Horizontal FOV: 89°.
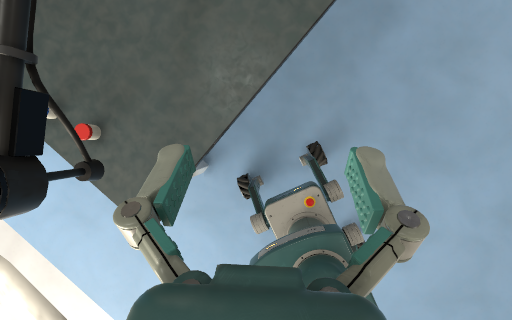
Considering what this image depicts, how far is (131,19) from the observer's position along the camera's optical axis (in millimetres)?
805

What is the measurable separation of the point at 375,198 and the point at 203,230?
1612mm

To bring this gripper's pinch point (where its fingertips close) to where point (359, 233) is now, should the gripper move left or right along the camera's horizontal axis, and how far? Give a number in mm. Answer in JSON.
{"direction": "right", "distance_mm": 441}

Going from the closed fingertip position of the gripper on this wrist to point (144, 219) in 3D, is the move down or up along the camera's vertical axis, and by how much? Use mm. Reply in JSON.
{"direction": "down", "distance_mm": 21}

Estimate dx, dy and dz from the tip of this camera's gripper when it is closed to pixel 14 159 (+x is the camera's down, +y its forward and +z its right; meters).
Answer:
(0.001, 0.242, -0.340)

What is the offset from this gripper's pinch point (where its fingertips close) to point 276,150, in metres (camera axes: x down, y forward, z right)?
(-0.055, 1.412, 0.115)

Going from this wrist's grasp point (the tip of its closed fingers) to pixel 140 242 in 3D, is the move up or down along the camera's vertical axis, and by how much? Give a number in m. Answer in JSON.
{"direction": "down", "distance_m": 0.028}

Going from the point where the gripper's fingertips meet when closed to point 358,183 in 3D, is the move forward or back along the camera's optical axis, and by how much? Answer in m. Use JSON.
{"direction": "back", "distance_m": 0.018}

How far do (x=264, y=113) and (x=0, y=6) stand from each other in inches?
49.29

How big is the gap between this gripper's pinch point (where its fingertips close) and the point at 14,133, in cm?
41.3

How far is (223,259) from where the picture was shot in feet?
5.265

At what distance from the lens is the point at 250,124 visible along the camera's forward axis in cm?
153.4

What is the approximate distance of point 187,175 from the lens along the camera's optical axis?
0.115 meters

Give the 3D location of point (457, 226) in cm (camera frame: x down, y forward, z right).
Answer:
(37.6, 147.5, 114.0)

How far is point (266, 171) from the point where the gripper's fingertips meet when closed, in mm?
1428

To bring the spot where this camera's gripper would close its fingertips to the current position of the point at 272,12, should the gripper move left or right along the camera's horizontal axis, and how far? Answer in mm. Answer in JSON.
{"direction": "right", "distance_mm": 43}

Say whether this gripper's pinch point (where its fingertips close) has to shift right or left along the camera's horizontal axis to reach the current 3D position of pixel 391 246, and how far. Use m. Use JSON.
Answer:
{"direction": "right", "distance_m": 0.034}

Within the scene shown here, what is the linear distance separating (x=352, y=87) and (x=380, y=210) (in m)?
1.534

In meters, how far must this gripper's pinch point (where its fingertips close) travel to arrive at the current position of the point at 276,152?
1.418

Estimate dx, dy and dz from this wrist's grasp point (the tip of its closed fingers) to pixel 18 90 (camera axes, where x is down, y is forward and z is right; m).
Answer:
(-0.093, 0.232, -0.327)
